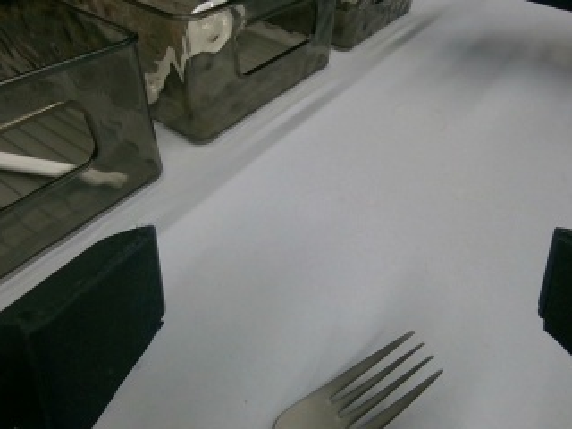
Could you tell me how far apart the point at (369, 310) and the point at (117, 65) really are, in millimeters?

roughly 152 mm

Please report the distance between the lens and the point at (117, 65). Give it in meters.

roughly 0.170 m

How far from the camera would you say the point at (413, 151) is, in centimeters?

roughly 25.2 cm

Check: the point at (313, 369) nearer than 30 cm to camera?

yep

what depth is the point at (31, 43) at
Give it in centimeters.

roughly 23.6 cm

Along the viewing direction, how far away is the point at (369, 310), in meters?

roughly 0.173 m

